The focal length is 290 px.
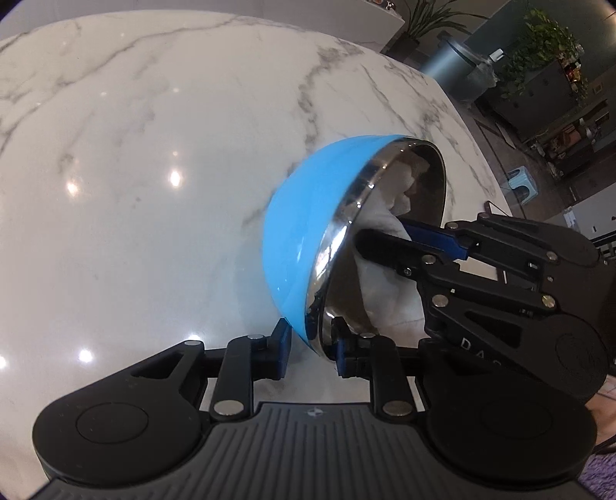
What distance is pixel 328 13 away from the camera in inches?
39.92

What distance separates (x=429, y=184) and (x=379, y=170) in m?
0.085

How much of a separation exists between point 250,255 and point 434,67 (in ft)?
5.978

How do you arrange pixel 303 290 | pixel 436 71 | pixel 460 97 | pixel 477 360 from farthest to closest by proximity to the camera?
pixel 460 97 > pixel 436 71 > pixel 303 290 > pixel 477 360

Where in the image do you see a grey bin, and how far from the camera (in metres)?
[458, 69], 1.297 metres

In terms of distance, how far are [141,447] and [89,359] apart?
0.125 meters

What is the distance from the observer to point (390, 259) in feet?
0.493

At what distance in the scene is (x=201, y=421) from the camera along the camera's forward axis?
0.054 metres

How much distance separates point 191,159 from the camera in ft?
0.640

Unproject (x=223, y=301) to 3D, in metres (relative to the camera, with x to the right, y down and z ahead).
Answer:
(-0.056, 0.028, 0.173)

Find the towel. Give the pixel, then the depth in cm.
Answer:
(389, 292), 16.4 cm

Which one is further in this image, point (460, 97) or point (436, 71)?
point (460, 97)

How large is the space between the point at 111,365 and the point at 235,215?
0.131m

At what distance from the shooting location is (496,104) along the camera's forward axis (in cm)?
183.9

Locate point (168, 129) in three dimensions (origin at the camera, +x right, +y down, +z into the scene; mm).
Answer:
(-116, -102, 194)

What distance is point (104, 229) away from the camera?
0.150 metres

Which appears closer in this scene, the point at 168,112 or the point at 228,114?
the point at 168,112

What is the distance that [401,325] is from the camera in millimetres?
165

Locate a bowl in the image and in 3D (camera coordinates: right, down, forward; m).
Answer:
(308, 223), at (-0.002, -0.012, 0.105)

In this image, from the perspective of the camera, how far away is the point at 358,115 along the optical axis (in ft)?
1.027

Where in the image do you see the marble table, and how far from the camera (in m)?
[135, 154], 0.174 m
